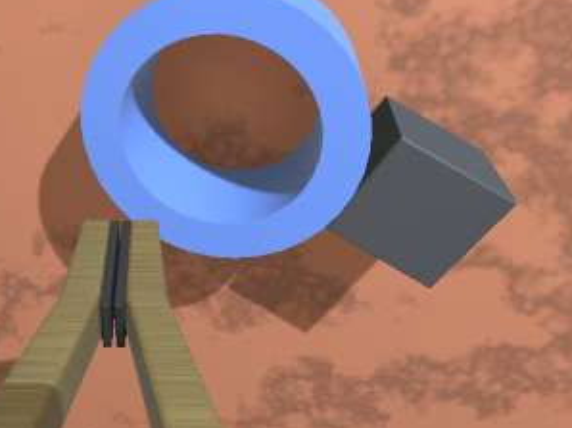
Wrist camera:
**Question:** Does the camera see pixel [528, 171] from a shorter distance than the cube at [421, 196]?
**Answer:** No

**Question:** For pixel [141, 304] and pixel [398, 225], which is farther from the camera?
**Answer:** Pixel [398, 225]

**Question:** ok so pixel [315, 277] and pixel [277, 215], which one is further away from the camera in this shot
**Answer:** Pixel [315, 277]

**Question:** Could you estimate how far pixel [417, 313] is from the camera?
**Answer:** 0.296m

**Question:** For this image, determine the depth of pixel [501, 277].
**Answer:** 0.282m

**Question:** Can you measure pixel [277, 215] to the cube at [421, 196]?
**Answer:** 0.051m

